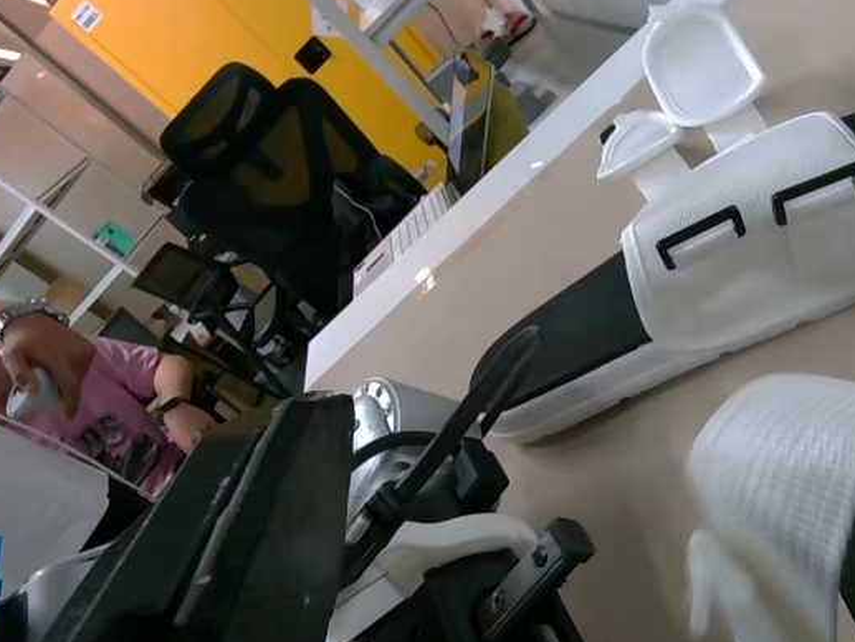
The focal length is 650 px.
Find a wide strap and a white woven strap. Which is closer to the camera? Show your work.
Wide strap: at (789, 227), depth: about 22.2 cm
White woven strap: at (781, 464), depth: about 8.1 cm
Comparison: 8.1 < 22.2
Closer to the camera: white woven strap
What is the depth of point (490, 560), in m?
0.210
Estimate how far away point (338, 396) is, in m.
0.099
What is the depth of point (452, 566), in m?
0.202
